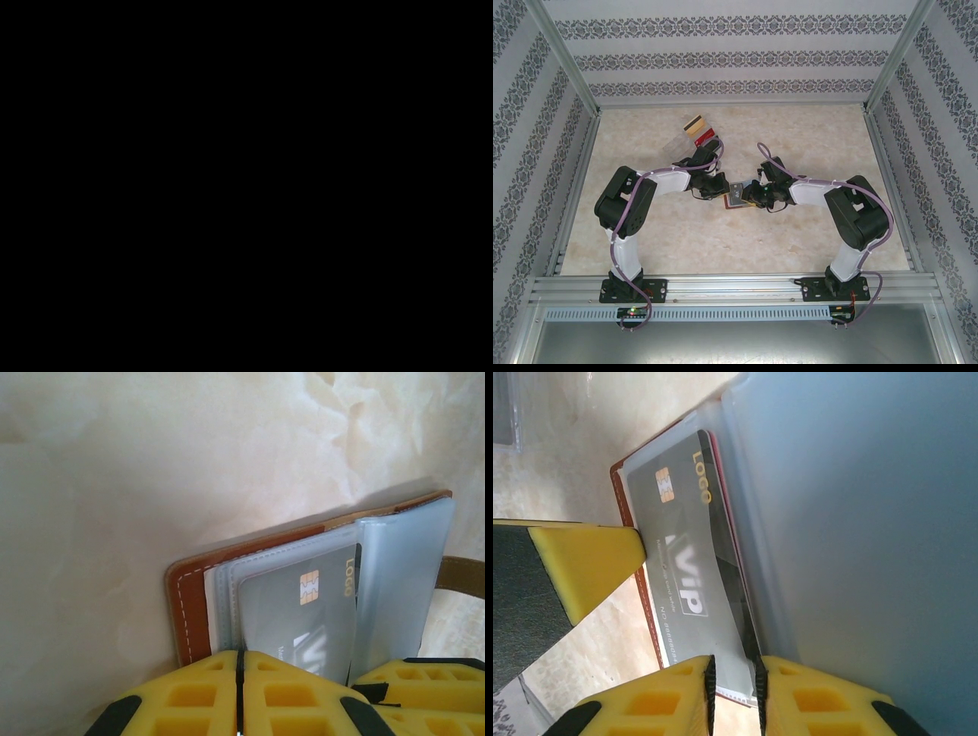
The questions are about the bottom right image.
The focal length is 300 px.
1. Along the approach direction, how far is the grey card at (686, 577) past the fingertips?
2.9 cm
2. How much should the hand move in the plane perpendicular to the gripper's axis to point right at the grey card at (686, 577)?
left: 1.9 cm and up: 1.7 cm
